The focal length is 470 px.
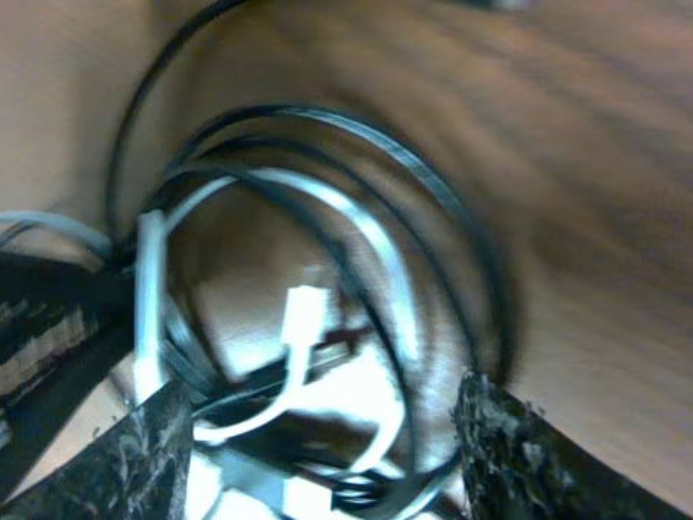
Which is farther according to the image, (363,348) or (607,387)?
(363,348)

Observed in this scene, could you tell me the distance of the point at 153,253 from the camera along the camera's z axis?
0.506ft

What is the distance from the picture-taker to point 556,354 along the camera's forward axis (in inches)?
5.31

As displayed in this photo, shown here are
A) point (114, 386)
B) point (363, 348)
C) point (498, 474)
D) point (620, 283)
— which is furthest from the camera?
point (114, 386)

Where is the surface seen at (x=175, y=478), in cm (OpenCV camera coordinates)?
(-3.0, 3.9, 8.1)

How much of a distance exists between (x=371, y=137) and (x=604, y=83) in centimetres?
6.4

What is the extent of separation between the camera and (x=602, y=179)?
5.11 inches

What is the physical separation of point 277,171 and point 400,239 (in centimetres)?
4.7

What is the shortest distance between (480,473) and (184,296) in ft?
0.419

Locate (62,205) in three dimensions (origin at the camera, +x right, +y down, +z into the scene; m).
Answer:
(-0.123, -0.023, 0.193)

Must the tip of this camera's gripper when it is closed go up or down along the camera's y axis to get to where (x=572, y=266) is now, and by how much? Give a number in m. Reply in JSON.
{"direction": "up", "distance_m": 0.033}

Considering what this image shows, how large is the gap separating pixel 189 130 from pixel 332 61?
59 mm

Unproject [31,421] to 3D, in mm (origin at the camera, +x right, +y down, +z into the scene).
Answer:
(-79, 40, 111)

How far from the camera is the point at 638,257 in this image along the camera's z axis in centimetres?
12.8

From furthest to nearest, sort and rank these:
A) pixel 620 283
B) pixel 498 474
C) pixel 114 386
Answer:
pixel 114 386
pixel 620 283
pixel 498 474

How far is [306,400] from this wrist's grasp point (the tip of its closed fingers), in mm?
66

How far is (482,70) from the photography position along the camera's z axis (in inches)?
5.42

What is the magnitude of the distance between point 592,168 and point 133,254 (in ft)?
0.507

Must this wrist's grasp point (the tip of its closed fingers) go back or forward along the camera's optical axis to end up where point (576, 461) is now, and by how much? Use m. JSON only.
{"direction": "back", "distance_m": 0.031}

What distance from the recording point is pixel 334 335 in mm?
155

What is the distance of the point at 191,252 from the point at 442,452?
0.110 meters

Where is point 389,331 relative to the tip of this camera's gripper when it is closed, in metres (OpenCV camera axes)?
(0.020, -0.012, 0.054)

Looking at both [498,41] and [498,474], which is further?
[498,41]

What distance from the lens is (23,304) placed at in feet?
0.354

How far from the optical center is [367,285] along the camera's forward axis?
15.1 centimetres

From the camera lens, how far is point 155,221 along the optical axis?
0.526 ft
